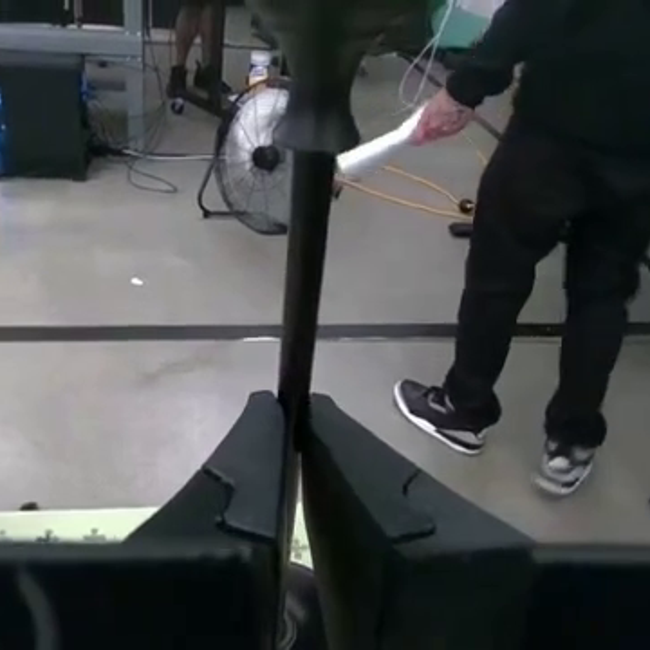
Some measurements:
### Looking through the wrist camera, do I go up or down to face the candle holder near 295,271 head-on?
up

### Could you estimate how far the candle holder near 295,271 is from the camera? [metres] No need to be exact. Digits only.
0.09

